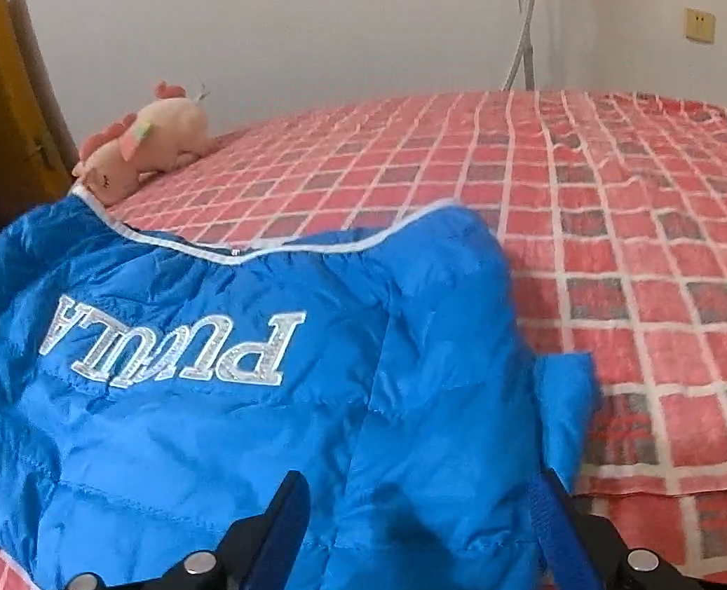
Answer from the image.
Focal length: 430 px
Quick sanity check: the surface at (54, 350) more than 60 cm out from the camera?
no
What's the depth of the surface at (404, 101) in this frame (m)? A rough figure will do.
0.77 m
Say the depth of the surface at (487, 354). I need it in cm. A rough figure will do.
19 cm
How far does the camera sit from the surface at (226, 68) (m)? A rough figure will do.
1.23 m
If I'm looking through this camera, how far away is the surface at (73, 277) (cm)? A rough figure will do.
33 cm
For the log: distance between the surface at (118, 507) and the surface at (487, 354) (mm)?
191 mm
